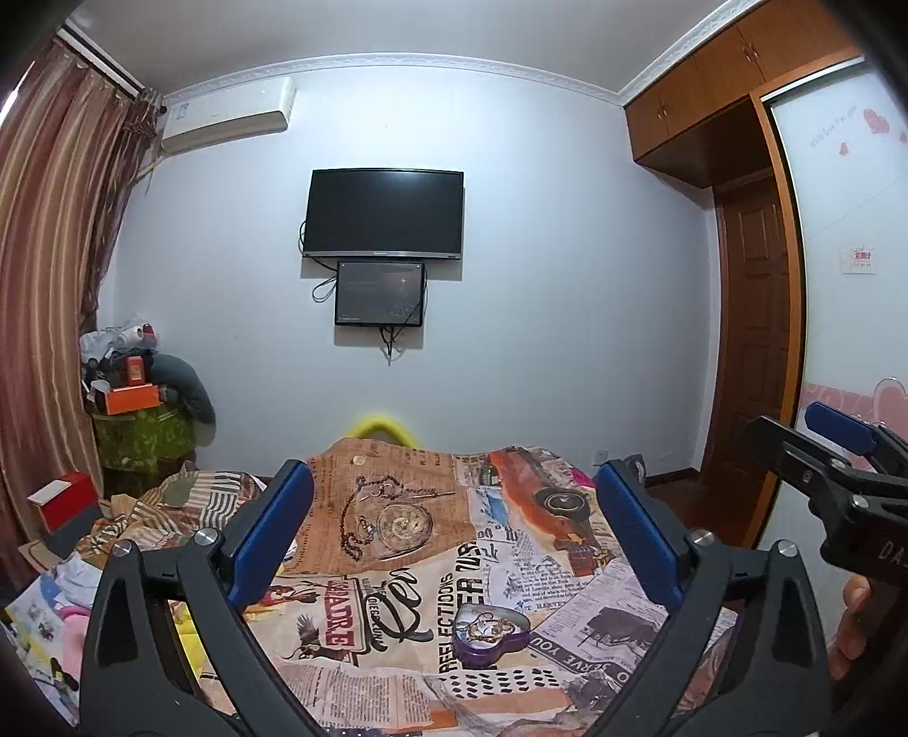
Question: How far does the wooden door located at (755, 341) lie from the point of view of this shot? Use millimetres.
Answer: about 1471 millimetres

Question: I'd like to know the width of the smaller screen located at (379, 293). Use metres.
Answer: about 0.399 metres

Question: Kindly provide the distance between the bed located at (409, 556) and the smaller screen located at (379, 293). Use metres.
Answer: about 1.128 metres

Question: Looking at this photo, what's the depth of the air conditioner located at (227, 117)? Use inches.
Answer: about 46.1 inches

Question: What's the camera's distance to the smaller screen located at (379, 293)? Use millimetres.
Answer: about 1482 millimetres

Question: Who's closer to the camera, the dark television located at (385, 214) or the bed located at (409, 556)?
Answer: the bed

